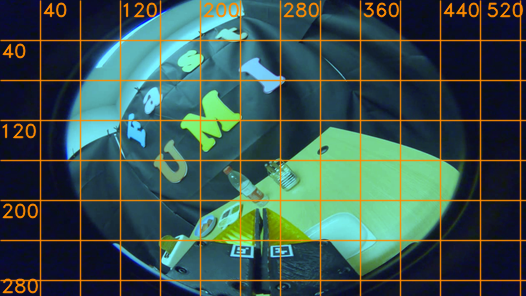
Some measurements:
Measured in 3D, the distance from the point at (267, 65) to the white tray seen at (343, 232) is 97.2 centimetres.
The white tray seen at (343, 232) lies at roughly 17.8 centimetres from the camera.
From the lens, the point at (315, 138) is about 82.0 centimetres away.
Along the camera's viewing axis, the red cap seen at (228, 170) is 46.7 centimetres out.
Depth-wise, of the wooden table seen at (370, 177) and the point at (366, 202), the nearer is the point at (366, 202).
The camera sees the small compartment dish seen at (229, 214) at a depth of 59.4 centimetres.
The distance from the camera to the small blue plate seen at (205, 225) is 62.0 centimetres.
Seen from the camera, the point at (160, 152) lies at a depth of 82.6 centimetres.
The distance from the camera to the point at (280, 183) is 47.6 centimetres.
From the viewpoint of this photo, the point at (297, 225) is 30.2 centimetres away.
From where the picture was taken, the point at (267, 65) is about 69.8 centimetres away.
